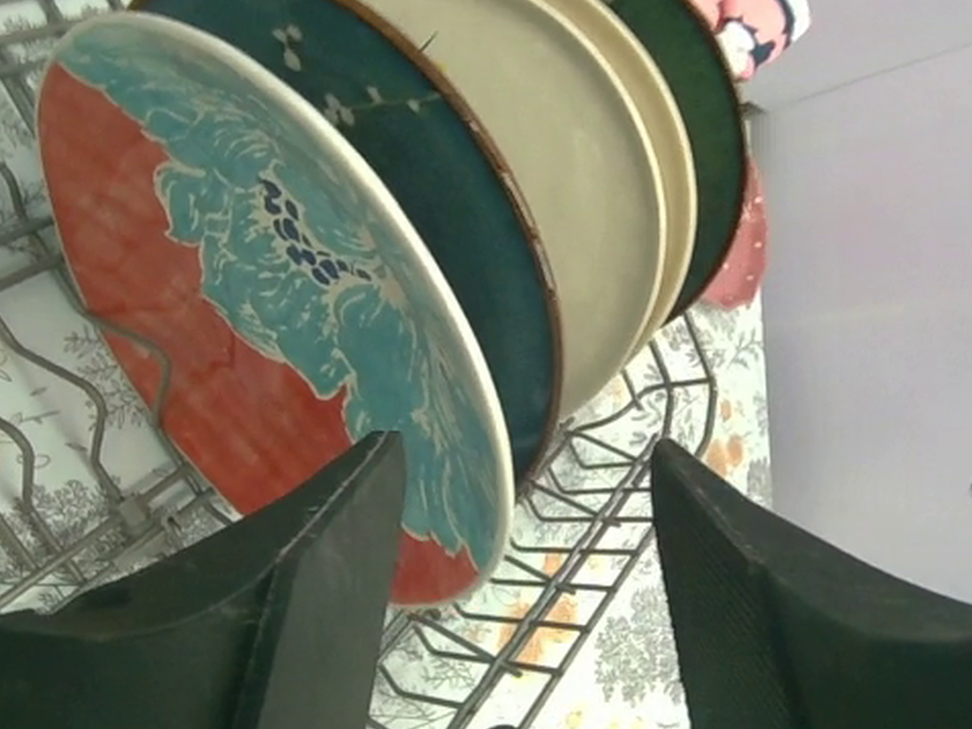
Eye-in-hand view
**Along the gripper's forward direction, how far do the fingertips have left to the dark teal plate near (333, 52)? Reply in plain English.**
13.9 cm from the fingertips.

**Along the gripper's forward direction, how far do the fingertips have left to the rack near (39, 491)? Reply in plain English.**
7.5 cm from the fingertips.

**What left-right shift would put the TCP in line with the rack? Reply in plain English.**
19.1 cm left.

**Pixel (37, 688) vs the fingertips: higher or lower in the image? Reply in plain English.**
In the image, pixel (37, 688) appears lower than the fingertips.

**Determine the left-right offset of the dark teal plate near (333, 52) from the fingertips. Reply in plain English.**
5.8 cm left to line up with the dark teal plate near (333, 52).

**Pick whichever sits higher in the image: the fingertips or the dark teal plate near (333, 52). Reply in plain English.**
The dark teal plate near (333, 52) is higher in the image.

